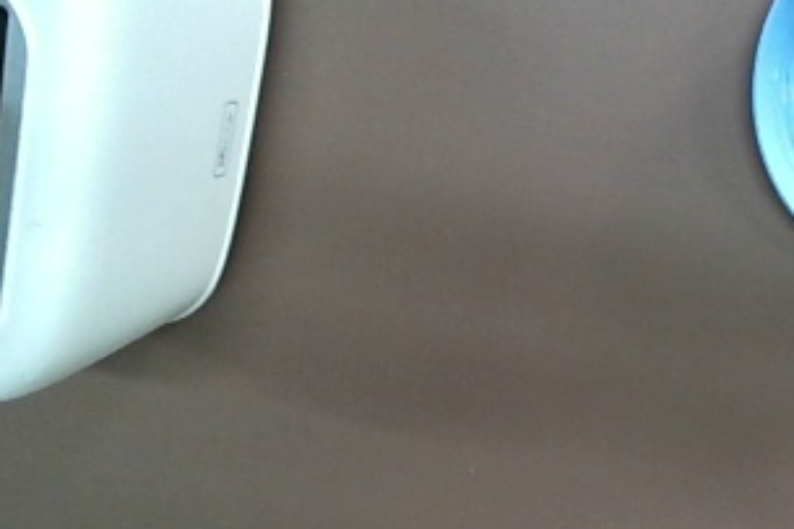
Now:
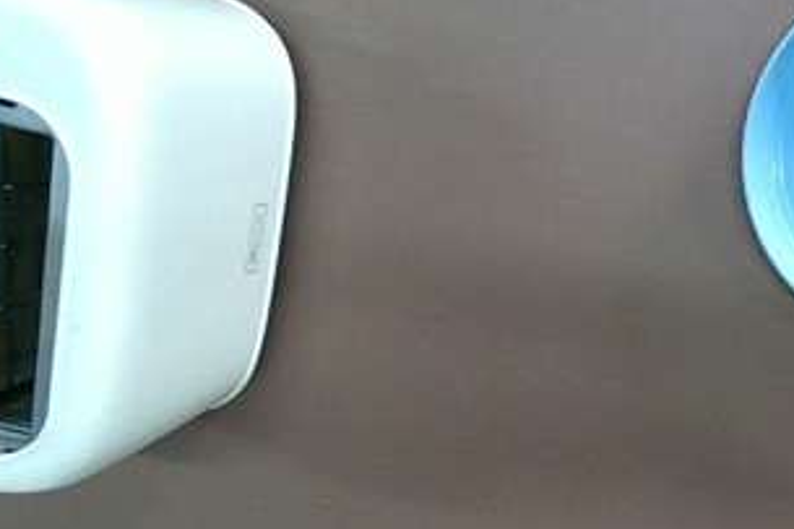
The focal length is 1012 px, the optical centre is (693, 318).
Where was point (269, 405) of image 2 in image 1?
[229, 320]
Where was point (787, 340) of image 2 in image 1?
[785, 274]
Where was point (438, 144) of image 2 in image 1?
[426, 48]
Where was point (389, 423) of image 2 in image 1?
[361, 344]
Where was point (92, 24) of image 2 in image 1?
out of view
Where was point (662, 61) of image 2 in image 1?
out of view
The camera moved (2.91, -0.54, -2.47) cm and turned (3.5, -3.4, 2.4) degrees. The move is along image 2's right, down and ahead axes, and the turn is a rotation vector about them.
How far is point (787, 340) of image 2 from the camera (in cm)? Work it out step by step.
In image 1: (785, 274)
Lens distortion: small
With the camera's turn undone = (785, 274) rotated by (-3.5, 3.4, -2.4) degrees = (845, 331)
Shift in x = 845 - 787 = 58 px
Pixels from centre = 845 - 693 = 152 px
Depth = (focal length × move right - pixels from centre × move ahead) / shift = (1012 × 2.91 - 152 × (-2.47)) / 58 = (2944.92 - (-375.44)) / 58 = 3320.36 / 58 = 57.2 cm
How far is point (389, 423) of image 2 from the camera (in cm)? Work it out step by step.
In image 1: (361, 344)
Lens distortion: small
With the camera's turn undone = (361, 344) rotated by (-3.5, 3.4, -2.4) degrees = (428, 418)
Shift in x = 428 - 389 = 39 px
Pixels from centre = 428 - 693 = -265 px
Depth = (focal length × move right - pixels from centre × move ahead) / shift = (1012 × 2.91 - (-265) × (-2.47)) / 39 = (2944.92 - 654.55) / 39 = 2290.37 / 39 = 58.7 cm
